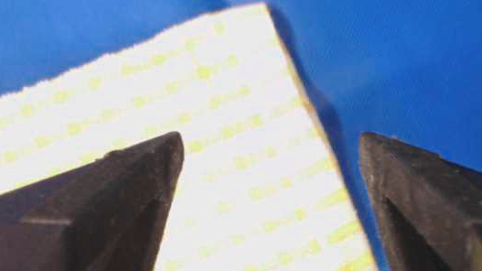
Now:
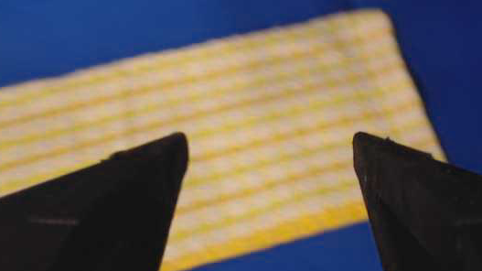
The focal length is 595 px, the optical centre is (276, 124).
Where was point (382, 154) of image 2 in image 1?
on the gripper
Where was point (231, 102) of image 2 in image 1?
hidden
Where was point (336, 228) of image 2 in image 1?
out of view
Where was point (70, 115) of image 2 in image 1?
out of view
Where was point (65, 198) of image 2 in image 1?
on the gripper
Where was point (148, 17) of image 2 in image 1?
out of view
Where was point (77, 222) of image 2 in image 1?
on the gripper
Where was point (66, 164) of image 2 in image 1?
out of view
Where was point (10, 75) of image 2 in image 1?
out of view
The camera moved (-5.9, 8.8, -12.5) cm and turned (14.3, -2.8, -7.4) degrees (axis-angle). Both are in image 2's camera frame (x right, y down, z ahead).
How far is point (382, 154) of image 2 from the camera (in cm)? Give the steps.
In image 1: it moves with the camera, so can't triangulate
Depth: about 13.1 cm
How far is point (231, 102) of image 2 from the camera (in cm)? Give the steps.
In image 1: hidden, so can't triangulate
Depth: about 35.8 cm
